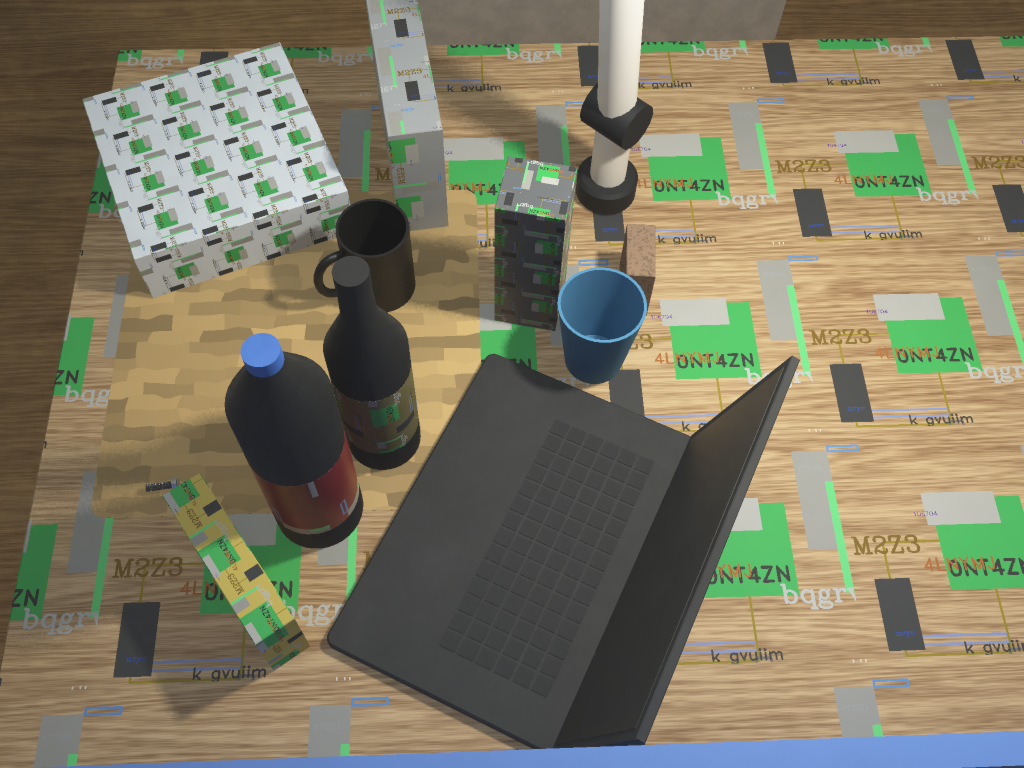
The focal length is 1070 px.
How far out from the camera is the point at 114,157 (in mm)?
1193

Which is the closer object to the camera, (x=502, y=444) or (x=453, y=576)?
(x=453, y=576)

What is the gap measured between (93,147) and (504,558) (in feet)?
5.783

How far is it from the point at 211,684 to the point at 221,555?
131 millimetres

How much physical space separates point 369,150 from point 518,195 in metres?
0.352

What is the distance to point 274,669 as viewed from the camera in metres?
0.993

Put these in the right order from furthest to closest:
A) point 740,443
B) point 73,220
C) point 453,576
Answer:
1. point 73,220
2. point 453,576
3. point 740,443

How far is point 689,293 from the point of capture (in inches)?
47.51

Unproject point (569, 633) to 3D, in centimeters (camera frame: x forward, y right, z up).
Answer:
(100.4, 5.4, -23.5)

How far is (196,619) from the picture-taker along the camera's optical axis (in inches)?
40.08

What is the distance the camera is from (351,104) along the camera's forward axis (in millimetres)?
1336

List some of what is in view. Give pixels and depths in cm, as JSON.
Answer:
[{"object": "box", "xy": [640, 257], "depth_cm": 113.5}]

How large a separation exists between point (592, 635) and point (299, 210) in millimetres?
553

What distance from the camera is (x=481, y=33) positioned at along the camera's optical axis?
2477mm

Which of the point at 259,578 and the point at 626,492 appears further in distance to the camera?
the point at 626,492

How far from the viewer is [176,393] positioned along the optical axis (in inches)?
44.68

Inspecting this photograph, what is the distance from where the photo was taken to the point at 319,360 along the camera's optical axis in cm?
115.7

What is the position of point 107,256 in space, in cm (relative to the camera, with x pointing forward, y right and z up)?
(121.9, -46.2, 14.6)
